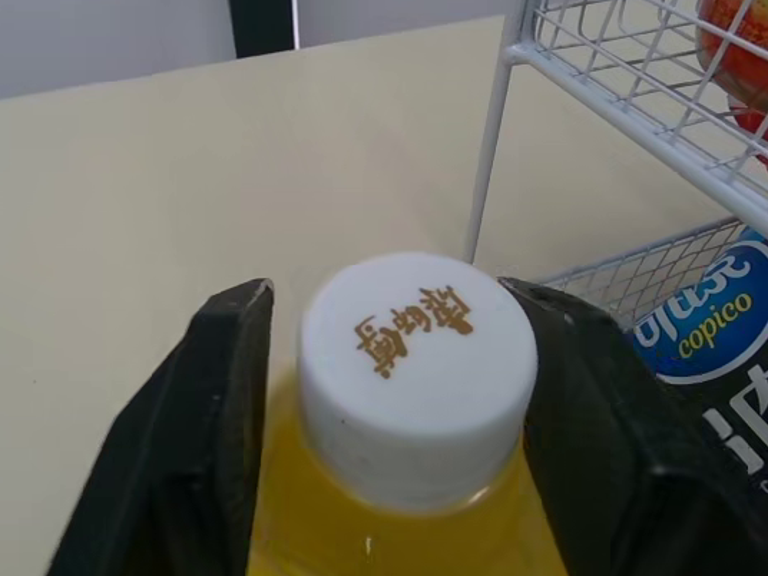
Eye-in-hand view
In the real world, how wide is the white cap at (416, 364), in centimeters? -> I'd estimate 3 cm.
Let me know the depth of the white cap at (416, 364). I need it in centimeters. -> It's about 7 cm away.
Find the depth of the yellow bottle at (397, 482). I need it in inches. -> About 3 in from the camera.
